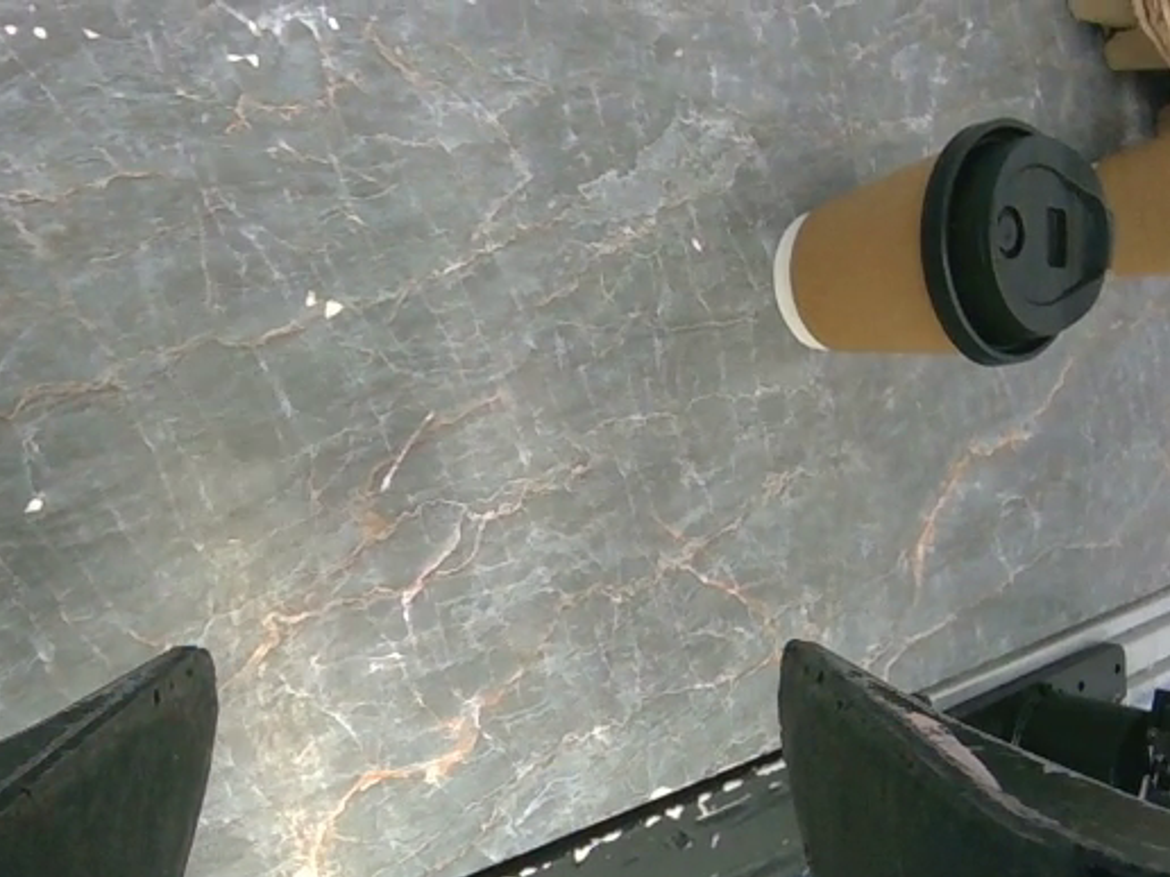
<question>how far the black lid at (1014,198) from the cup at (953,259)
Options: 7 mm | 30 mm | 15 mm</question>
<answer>30 mm</answer>
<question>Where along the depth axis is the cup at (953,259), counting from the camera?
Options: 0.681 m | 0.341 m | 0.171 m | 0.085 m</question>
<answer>0.341 m</answer>
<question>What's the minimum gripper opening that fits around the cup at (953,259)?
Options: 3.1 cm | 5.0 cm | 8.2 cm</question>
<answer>8.2 cm</answer>
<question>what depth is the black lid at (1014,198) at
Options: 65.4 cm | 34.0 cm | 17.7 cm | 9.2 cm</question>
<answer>34.0 cm</answer>
